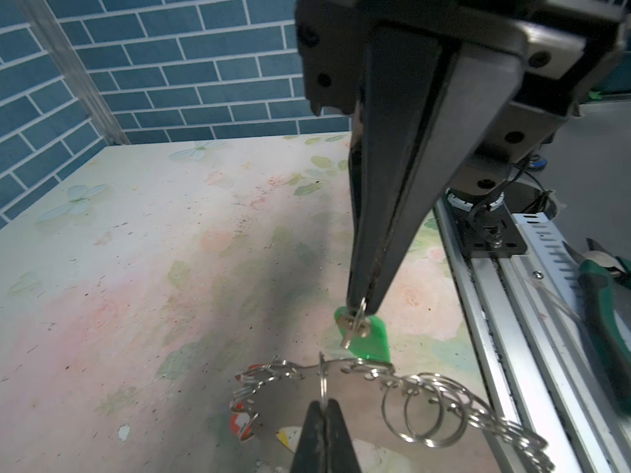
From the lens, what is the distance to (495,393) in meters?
0.21

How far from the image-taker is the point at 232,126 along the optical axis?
26.52 inches

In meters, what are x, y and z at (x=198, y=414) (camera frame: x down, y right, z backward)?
(0.146, -0.102, -0.223)

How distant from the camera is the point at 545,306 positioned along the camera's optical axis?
0.26m

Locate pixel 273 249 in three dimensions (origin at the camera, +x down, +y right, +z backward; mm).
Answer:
(19, -56, -355)

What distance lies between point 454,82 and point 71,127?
2.719 feet

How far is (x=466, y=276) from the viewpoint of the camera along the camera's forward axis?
292mm

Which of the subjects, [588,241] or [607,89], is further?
[607,89]

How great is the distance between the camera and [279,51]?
55.9cm

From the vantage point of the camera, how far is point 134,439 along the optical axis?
215 millimetres

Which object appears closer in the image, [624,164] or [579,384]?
[579,384]

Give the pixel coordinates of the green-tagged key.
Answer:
(376,339)

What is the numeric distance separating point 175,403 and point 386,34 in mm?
288

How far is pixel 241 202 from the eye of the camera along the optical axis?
443 millimetres

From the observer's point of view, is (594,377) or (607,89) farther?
(607,89)

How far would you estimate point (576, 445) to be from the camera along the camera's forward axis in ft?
0.59

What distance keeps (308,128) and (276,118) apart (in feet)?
0.26

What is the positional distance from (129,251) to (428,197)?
0.44 metres
